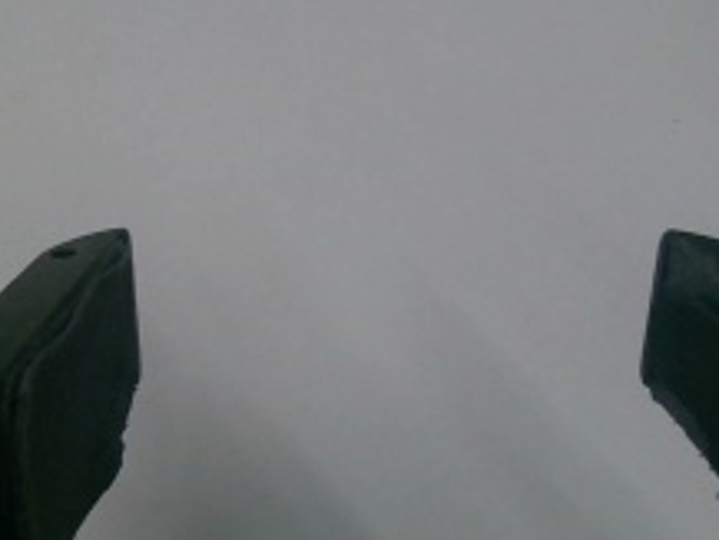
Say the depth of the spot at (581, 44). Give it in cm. approximately 26.3 centimetres
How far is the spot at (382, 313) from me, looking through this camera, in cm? approximately 16.0 centimetres
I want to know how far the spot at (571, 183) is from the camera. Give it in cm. approximately 21.1 centimetres
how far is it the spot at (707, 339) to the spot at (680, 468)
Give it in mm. approximately 89 millimetres
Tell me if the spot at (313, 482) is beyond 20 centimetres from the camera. no
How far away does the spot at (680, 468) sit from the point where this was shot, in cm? approximately 16.4 centimetres
